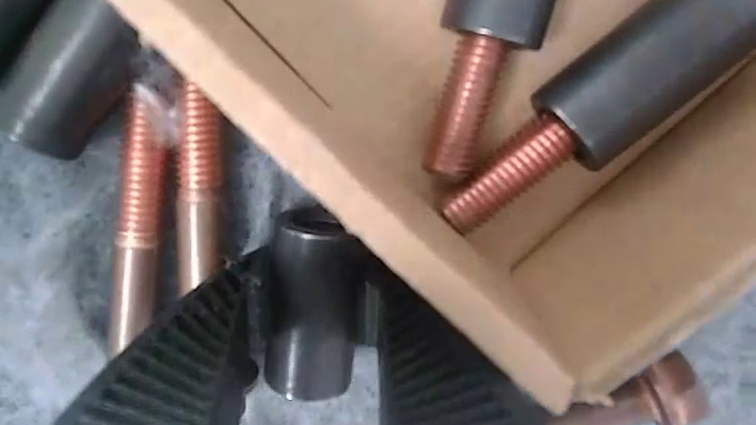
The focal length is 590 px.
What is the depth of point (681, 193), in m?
0.100
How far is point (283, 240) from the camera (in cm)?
10.9
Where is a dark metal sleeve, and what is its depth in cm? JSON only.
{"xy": [693, 31], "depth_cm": 9.9}
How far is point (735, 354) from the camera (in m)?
0.127
